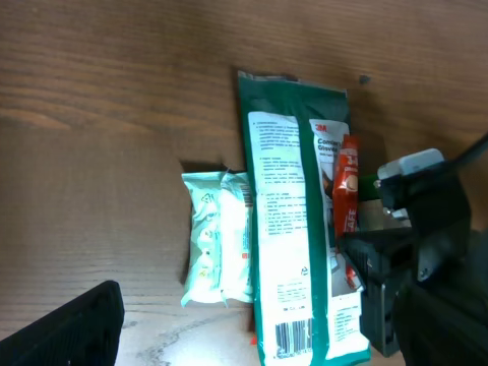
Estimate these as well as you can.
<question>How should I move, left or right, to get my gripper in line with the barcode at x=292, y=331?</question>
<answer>Right</answer>
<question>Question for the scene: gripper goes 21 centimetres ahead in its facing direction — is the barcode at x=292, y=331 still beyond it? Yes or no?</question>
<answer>No</answer>
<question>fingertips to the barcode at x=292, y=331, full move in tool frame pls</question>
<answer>3.3 centimetres right, 17.4 centimetres down, 13.3 centimetres forward</answer>
